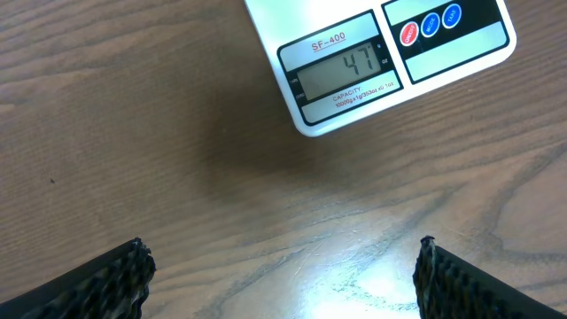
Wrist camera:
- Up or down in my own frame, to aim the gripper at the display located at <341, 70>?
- Up.
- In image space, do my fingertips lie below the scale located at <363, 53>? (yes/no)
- Yes.
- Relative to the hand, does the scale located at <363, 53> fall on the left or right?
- Right.
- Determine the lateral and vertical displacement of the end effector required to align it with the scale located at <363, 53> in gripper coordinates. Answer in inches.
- 2.0 in to the right / 2.1 in up.
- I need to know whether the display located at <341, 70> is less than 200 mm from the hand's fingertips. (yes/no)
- Yes.
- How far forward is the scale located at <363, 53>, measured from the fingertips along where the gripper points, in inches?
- 4.9 in.
